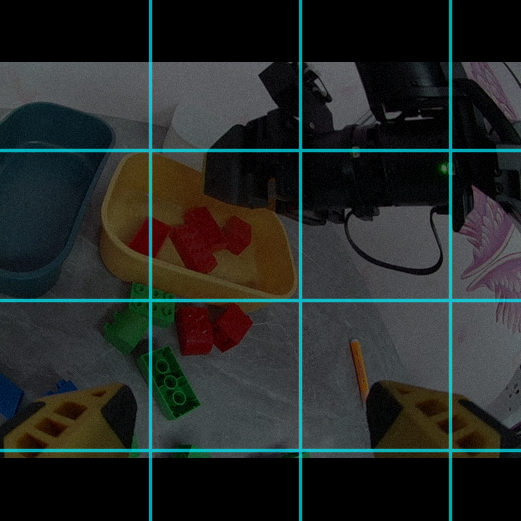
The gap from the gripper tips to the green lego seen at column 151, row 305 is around 19 centimetres.
